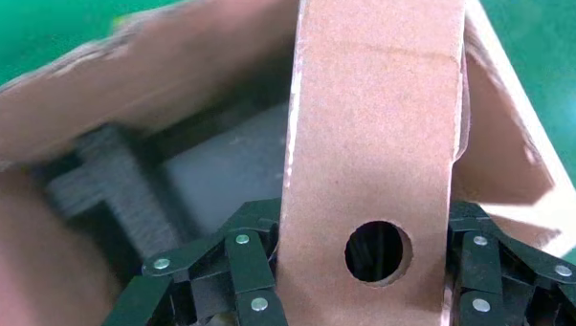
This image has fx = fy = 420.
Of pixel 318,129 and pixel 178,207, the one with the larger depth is pixel 178,207.
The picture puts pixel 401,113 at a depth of 11.8 centimetres.
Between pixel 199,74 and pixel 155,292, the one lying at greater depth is pixel 199,74.
